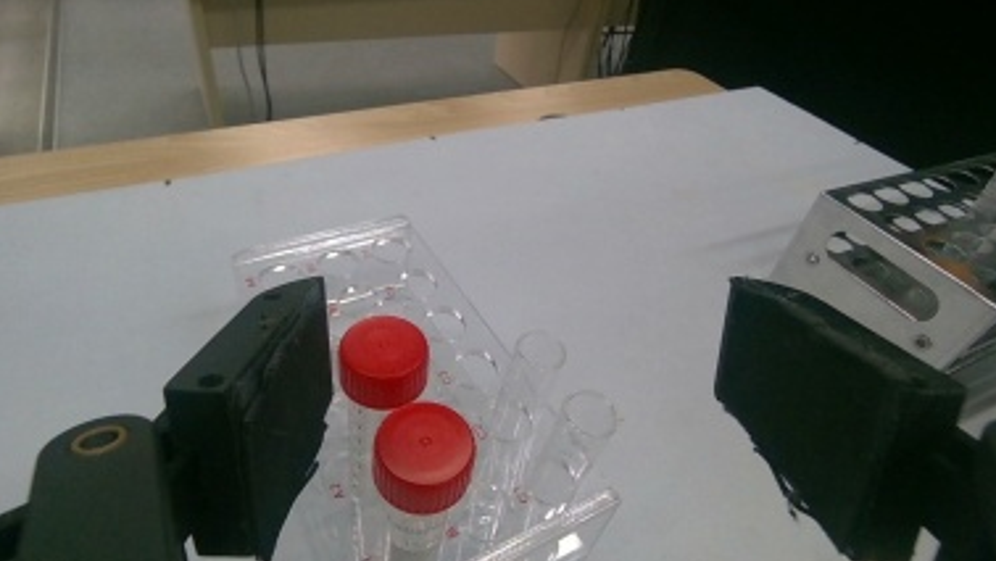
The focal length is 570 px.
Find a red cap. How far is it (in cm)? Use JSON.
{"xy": [425, 435], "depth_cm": 11.7}
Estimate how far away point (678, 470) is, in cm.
26.4
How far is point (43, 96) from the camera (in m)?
1.801
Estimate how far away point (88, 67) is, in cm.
198.6
